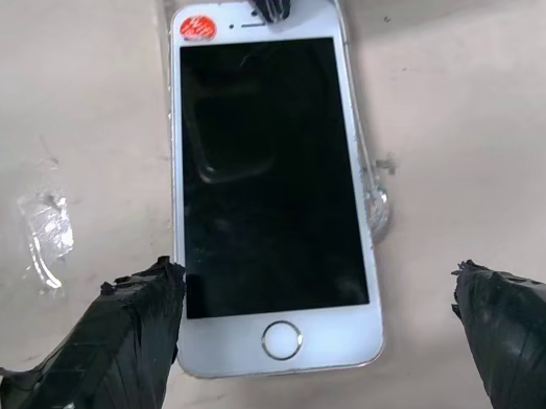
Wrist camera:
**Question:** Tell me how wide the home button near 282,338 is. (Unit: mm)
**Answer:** Approximately 11 millimeters.

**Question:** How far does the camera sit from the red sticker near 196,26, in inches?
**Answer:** It's 5.4 inches away.

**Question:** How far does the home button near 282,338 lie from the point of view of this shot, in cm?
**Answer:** Around 11.6 centimeters.

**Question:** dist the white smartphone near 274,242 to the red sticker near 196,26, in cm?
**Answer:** Estimated: 7.9 centimeters.

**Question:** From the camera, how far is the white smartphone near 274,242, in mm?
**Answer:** The white smartphone near 274,242 sits about 122 millimeters away.

